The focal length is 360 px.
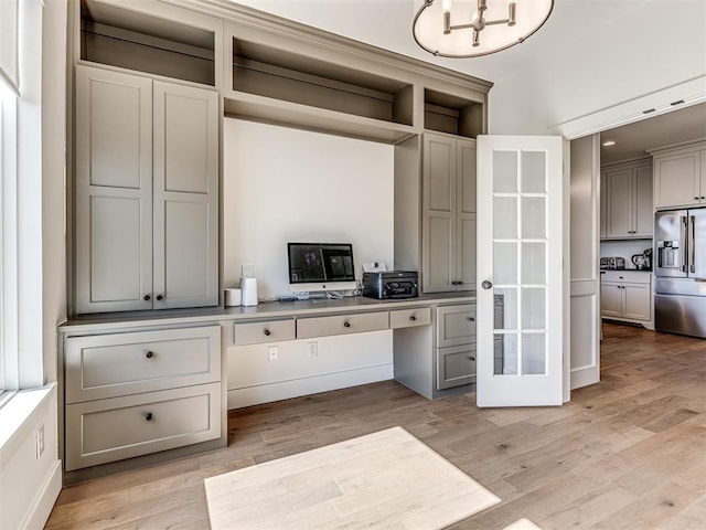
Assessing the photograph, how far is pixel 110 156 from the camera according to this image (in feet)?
6.96

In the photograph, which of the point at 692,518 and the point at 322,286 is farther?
the point at 322,286

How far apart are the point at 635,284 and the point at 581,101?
444 centimetres

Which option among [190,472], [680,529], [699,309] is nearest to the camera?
[680,529]

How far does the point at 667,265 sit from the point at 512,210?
4117mm

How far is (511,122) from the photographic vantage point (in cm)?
335

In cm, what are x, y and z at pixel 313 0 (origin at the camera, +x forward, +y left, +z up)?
(234, 25, 170)

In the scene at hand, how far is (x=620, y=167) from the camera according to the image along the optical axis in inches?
246

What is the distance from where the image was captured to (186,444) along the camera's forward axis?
2131mm

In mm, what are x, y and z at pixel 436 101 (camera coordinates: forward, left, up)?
(3559, -815, 1604)

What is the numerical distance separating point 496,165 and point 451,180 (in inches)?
18.3

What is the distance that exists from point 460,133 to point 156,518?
389 cm

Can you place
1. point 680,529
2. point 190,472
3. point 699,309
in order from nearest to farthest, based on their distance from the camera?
point 680,529
point 190,472
point 699,309

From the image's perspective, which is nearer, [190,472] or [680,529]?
[680,529]

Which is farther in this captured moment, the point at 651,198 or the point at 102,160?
the point at 651,198

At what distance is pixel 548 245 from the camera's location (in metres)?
2.88

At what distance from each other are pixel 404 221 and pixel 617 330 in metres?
4.47

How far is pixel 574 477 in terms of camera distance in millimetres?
1932

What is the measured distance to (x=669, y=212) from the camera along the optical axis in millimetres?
5336

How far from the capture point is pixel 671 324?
532 centimetres

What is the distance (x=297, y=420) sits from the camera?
2.65 meters

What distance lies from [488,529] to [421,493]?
1.07ft

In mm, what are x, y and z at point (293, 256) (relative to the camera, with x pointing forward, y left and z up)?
(2922, 474, 67)
